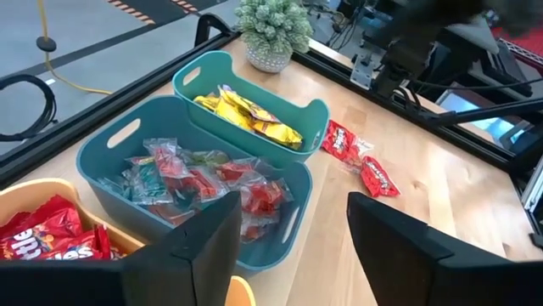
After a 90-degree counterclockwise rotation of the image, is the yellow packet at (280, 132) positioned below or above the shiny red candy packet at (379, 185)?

Below

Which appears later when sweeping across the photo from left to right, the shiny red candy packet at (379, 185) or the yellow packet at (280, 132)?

The shiny red candy packet

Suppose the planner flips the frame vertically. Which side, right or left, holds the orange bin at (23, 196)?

Left

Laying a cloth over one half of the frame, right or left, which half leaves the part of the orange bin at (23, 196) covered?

Left

